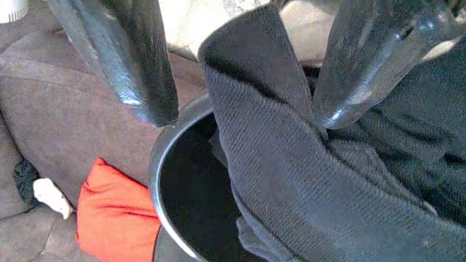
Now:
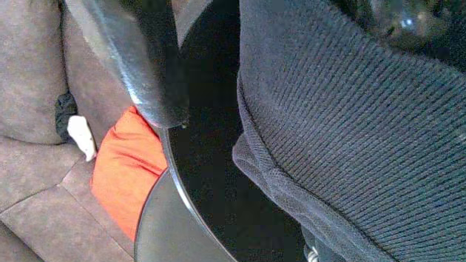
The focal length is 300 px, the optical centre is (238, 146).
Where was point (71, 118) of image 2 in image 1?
[34, 182]
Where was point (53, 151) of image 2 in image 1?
[24, 220]
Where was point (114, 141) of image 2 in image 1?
[91, 197]
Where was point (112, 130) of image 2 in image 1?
[85, 186]
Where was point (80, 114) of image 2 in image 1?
[44, 176]
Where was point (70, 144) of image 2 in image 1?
[41, 208]
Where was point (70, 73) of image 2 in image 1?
[21, 142]
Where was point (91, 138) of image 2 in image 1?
[62, 196]
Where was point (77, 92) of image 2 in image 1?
[33, 157]
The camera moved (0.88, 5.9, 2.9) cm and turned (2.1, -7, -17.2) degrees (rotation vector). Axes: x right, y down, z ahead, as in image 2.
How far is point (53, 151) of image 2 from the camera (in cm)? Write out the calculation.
In image 1: (24, 220)
Lens distortion: small
Corrected for the turn = (24, 220) rotated by (-2.1, 7, 17.2) degrees = (61, 169)
Shift in y = 169 - 151 = 18 px
Pixels from centre = 169 - 146 = 23 px
Depth = (focal length * move down - pixels from centre * move ahead) / shift = (300 * 5.9 - 23 * 2.9) / 18 = (1770 - 66.7) / 18 = 1703.3 / 18 = 94.6 cm
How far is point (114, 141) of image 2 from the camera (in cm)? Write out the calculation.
In image 1: (91, 197)
Lens distortion: small
Corrected for the turn = (91, 197) rotated by (-2.1, 7, 17.2) degrees = (124, 167)
Shift in y = 167 - 141 = 26 px
Pixels from centre = 167 - 146 = 21 px
Depth = (focal length * move down - pixels from centre * move ahead) / shift = (300 * 5.9 - 21 * 2.9) / 26 = (1770 - 60.9) / 26 = 1709.1 / 26 = 65.7 cm
